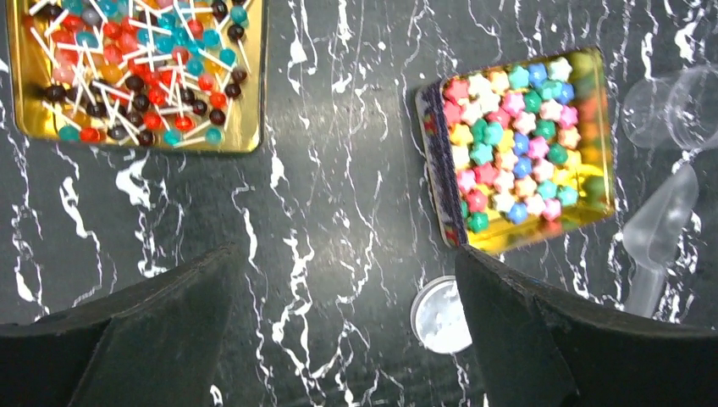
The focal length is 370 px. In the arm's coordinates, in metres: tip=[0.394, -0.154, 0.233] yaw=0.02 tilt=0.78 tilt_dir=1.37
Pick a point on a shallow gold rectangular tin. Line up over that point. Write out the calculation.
Shallow gold rectangular tin: at (38, 123)
Going straight down, the gripper lands at: (303, 198)
Gap right in the image ≈ -0.205 m
Gap up in the image ≈ 0.066 m
Image right, in the arm's axes = (cos(yaw), sin(yaw)) = (cos(0.02), sin(0.02)) = (1.000, 0.020)
Image up, in the arm's axes = (-sin(yaw), cos(yaw)) = (-0.020, 1.000)
Move = gap right × image right + gap up × image up = -0.205 × (1.000, 0.020) + 0.066 × (-0.020, 1.000) = (-0.206, 0.062) m
Goal = tip + move = (0.394, -0.154) + (-0.206, 0.062) = (0.188, -0.092) m
Distance to move = √((-0.206)² + 0.062²) = 0.215 m
Lined up before moving (within 0.02 m)? 0.215 ≥ 0.02, so no
